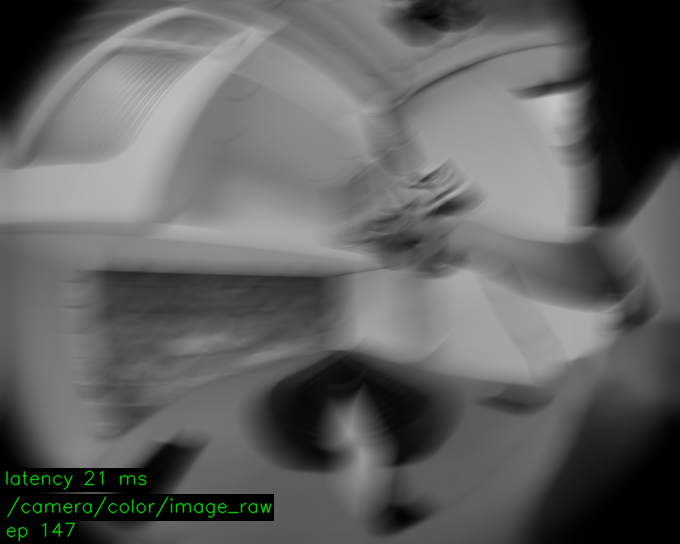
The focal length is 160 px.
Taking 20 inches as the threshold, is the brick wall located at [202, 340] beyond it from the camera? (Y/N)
N.
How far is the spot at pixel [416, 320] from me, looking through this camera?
Looking through the camera, the spot at pixel [416, 320] is about 23.0 inches away.
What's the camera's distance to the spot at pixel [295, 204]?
The distance between the lens and the spot at pixel [295, 204] is 17.9 inches.
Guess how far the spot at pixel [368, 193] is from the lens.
The scene depth at the spot at pixel [368, 193] is 13.8 inches.
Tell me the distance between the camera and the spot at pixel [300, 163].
From the lens, the spot at pixel [300, 163] is about 16.3 inches away.
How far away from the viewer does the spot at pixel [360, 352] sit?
The distance from the camera to the spot at pixel [360, 352] comes out to 4.0 inches.
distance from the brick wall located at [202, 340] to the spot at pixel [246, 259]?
The straight-line distance between the brick wall located at [202, 340] and the spot at pixel [246, 259] is 11.3 inches.
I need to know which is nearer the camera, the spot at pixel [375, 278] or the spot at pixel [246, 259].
For the spot at pixel [375, 278] versus the spot at pixel [246, 259], closer to the camera is the spot at pixel [246, 259].
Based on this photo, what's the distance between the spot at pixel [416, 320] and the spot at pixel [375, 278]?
Between the spot at pixel [416, 320] and the spot at pixel [375, 278], the distance is 12.8 inches.
